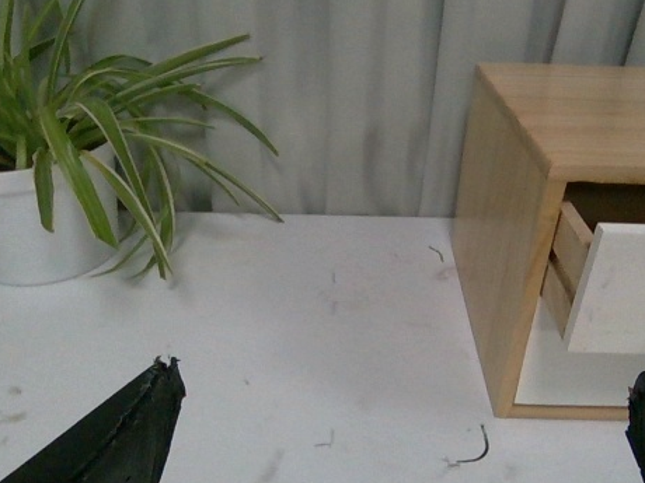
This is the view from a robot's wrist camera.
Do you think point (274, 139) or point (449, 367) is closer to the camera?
point (449, 367)
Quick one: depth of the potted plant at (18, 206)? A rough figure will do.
20 in
